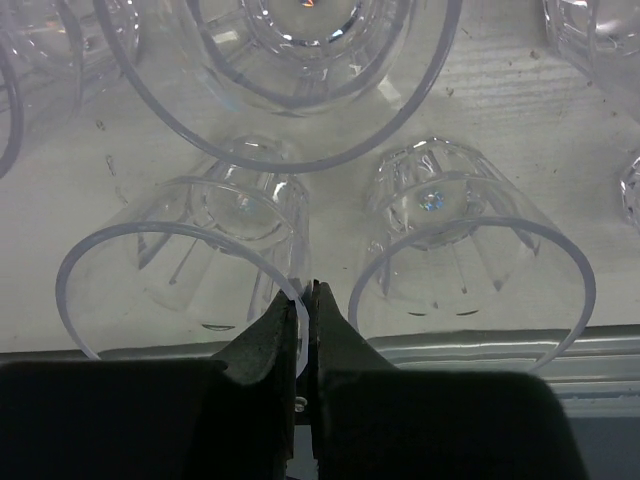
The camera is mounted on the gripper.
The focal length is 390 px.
Does the gap between the lens and the surface at (407, 166) exceed 10 cm? Answer yes or no. Yes.
What distance is the surface at (541, 210) from the camera at? 20.9 cm.
Looking at this photo, what's the depth of the surface at (187, 321)? 27.6 cm.
